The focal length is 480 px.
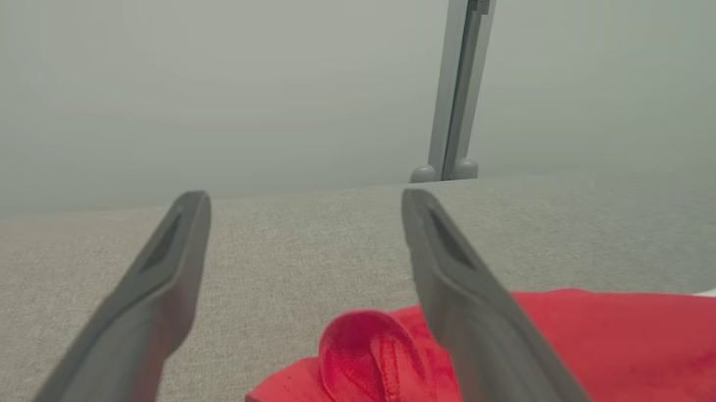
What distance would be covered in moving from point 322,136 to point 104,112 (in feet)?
0.971

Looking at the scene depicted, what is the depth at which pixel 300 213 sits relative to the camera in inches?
15.65

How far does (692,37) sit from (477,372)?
92.2 centimetres

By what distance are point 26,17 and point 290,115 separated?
0.344 m

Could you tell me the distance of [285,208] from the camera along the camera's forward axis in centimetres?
40.7

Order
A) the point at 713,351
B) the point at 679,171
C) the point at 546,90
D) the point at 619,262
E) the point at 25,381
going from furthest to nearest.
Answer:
the point at 546,90, the point at 679,171, the point at 619,262, the point at 25,381, the point at 713,351

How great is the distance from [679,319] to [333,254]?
0.650 ft

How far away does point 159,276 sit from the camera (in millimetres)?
77

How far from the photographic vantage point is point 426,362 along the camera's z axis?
0.650 feet

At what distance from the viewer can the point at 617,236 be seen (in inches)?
14.93

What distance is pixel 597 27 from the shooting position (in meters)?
0.735

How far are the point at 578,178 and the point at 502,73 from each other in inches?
12.12

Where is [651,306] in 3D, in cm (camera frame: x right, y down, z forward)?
(12.8, 4.6, 22.5)

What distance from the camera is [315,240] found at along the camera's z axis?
1.185 feet

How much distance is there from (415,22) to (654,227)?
15.77 inches

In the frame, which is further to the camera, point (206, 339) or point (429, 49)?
point (429, 49)

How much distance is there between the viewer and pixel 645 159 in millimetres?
891

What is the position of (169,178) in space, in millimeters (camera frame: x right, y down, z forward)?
(-266, -32, 663)

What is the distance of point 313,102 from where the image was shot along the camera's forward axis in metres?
0.669

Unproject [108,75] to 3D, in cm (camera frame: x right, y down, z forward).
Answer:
(-31.3, -15.8, 57.2)

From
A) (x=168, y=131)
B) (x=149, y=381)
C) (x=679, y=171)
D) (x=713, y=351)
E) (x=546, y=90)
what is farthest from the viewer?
(x=546, y=90)

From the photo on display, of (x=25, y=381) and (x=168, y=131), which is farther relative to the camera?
(x=168, y=131)

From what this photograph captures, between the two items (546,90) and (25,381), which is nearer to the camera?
(25,381)
